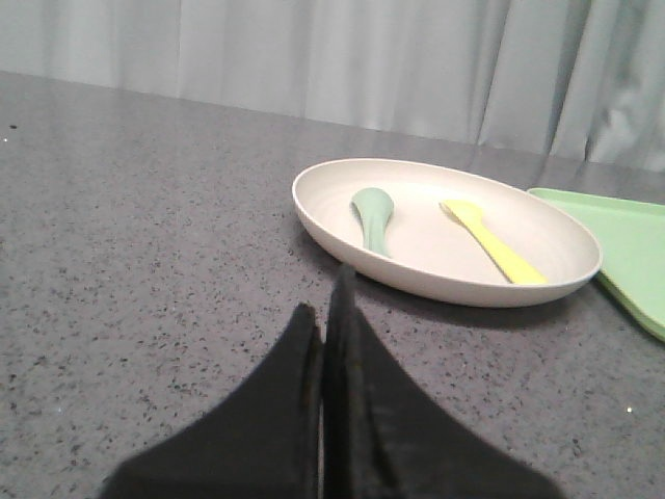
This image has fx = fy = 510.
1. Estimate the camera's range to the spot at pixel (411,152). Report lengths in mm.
664 mm
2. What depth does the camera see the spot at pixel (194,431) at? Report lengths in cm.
6.7 cm
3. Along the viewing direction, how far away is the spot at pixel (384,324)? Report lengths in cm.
28.5 cm
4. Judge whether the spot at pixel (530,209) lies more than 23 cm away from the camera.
yes
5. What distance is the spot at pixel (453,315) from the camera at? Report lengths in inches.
12.0 in
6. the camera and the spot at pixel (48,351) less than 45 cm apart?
yes
